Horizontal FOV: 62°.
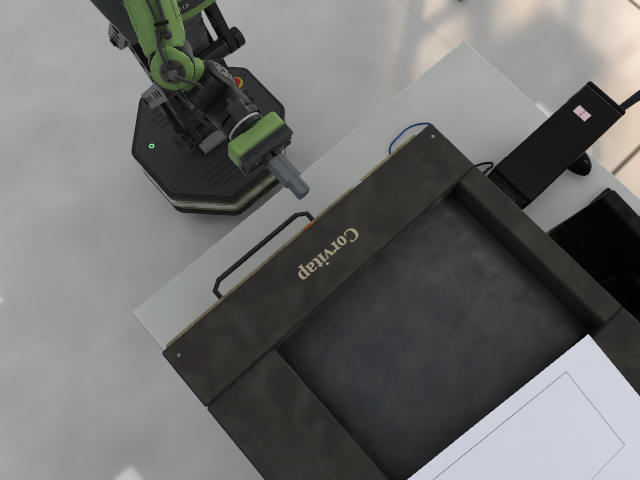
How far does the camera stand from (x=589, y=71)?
227.0 centimetres

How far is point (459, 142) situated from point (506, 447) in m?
0.807

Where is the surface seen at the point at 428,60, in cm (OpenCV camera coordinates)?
(46.4, -76.8, 225.6)

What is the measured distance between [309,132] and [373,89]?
0.336m

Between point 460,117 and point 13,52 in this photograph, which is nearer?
point 460,117

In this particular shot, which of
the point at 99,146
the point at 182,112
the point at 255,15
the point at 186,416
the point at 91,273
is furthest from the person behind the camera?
the point at 255,15

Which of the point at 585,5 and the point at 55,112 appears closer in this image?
the point at 55,112

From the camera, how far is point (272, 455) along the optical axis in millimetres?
705

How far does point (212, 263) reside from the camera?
3.985 feet

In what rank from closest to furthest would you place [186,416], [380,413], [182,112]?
[380,413], [182,112], [186,416]

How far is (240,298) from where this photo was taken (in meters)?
0.761

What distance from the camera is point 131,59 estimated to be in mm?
2206

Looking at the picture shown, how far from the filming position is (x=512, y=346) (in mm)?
808

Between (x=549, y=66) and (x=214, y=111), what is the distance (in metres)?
1.919

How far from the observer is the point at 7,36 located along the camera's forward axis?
2.215 metres

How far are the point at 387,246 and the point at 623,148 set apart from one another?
5.975 ft

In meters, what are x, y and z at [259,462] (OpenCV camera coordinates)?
(-0.081, 0.296, 0.702)

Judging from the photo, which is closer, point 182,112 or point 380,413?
point 380,413

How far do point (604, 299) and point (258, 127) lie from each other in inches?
22.93

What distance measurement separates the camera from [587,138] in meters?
1.012

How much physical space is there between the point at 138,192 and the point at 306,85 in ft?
2.657

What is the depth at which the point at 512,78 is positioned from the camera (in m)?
2.246

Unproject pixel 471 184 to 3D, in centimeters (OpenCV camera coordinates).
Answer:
(23.6, -8.7, 82.3)
